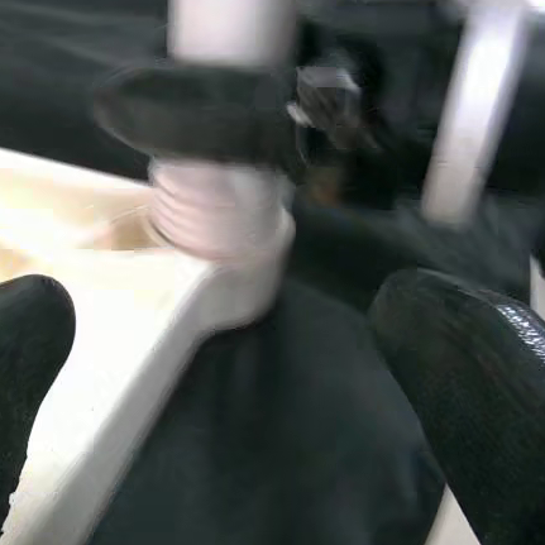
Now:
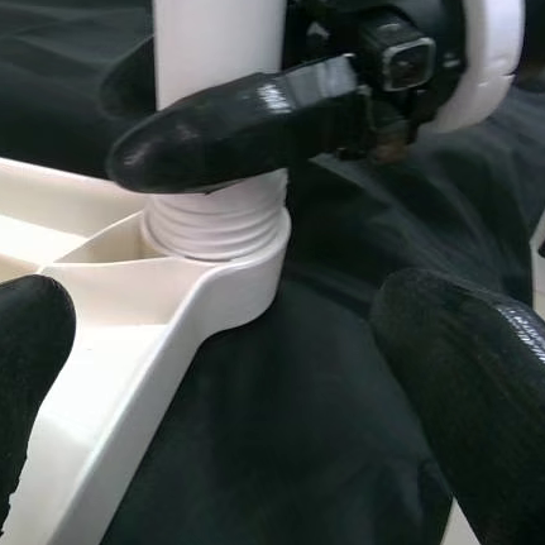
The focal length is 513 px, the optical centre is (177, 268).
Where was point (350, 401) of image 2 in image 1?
[350, 402]
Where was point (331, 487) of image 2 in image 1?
[329, 483]
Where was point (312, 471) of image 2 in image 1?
[311, 466]
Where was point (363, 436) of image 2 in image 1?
[361, 436]
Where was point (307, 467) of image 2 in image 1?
[306, 463]
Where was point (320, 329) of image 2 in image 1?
[323, 332]
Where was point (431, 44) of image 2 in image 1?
moved
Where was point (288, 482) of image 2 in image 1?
[287, 476]
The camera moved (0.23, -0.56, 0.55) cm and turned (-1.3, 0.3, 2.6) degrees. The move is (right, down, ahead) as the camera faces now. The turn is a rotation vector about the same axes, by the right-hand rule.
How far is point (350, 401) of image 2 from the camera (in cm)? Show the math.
Same point in image 1: (350, 402)
Lens distortion: small
Corrected for the turn = (350, 402) rotated by (1.3, -0.3, -2.6) degrees = (352, 382)
Parallax in y = 382 − 401 = -19 px
Pixels from centre = 382 − 268 = 114 px
Depth = (focal length × move down − pixels from centre × move ahead) ÷ parallax = (513 × (-0.56) − 114 × 0.55) ÷ (-19) = (-287.28 − 62.7) ÷ (-19) = -349.98 ÷ (-19) = 18.4 cm
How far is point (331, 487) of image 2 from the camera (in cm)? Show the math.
Same point in image 1: (329, 483)
Lens distortion: small
Corrected for the turn = (329, 483) rotated by (1.3, -0.3, -2.6) degrees = (334, 462)
Parallax in y = 462 − 487 = -25 px
Pixels from centre = 462 − 268 = 194 px
Depth = (focal length × move down − pixels from centre × move ahead) ÷ parallax = (513 × (-0.56) − 194 × 0.55) ÷ (-25) = (-287.28 − 106.7) ÷ (-25) = -393.98 ÷ (-25) = 15.8 cm
